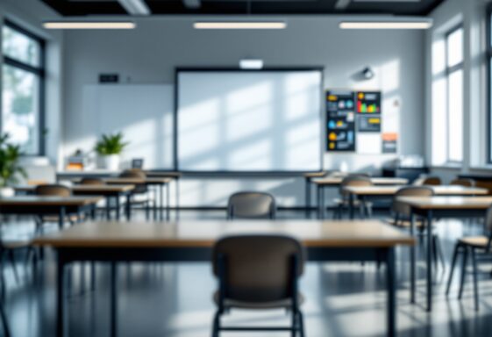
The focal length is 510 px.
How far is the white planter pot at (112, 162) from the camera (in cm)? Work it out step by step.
Opposite edges: (102, 157), (119, 157)
Actual span ≈ 31.6 cm
Span in the image = 119 - 102 = 17 px
Distance = focal length · actual span / span in the image = 510 · 31.6 / 17 = 948.0 cm
